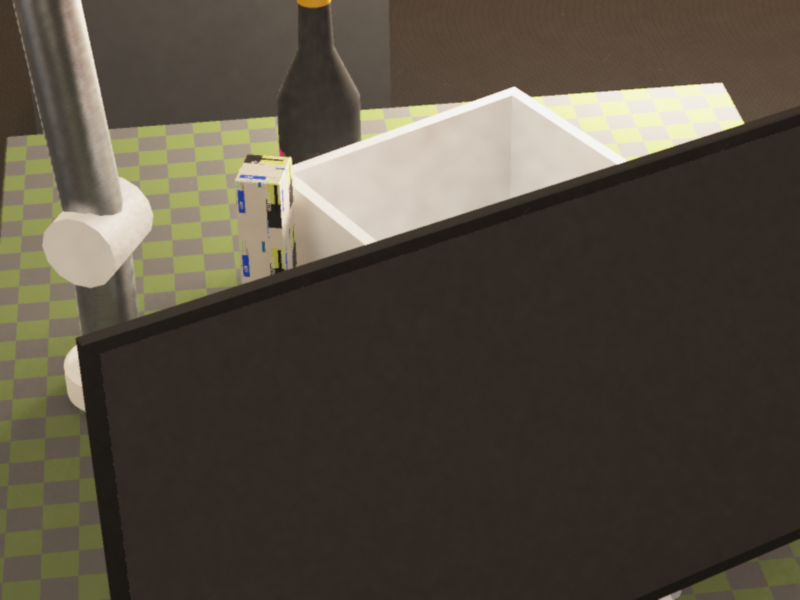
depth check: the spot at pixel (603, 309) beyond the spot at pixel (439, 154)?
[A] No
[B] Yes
[A] No
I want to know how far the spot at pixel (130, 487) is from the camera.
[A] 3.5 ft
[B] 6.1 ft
[A] 3.5 ft
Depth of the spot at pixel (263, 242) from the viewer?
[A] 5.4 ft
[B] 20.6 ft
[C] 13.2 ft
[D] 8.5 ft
[A] 5.4 ft
